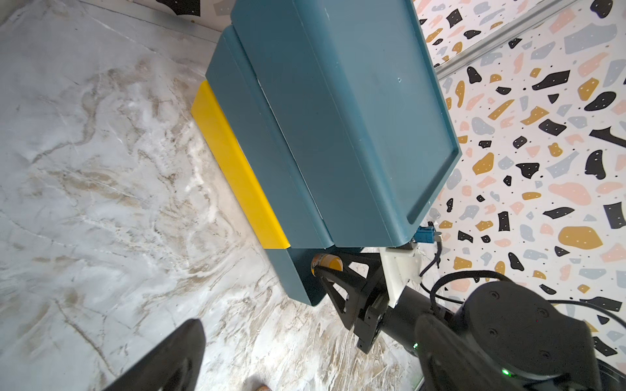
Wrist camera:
Query: pixel 331,119 further than 300 millimetres from cam
Return JSON.
Result: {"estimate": false}
Query: Tell me the distance from the camera to pixel 449,66. Use mm. Return JSON.
Result: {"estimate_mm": 616}
Query: Looking at this photo, what's the depth of pixel 388,146? Use mm. Return JSON.
Result: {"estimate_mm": 164}
